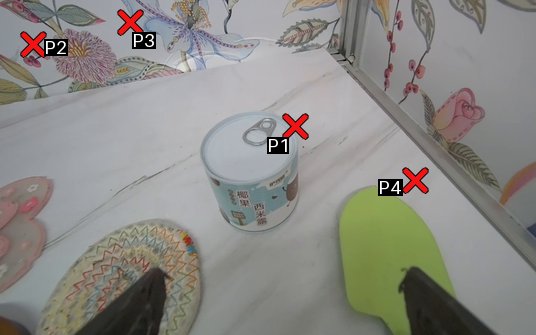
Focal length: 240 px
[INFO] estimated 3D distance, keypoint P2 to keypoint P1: 43.0 centimetres
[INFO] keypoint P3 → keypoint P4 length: 46.2 centimetres
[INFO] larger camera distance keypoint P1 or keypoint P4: Keypoint P1
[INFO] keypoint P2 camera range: 38.2 centimetres
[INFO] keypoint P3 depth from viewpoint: 38.7 centimetres
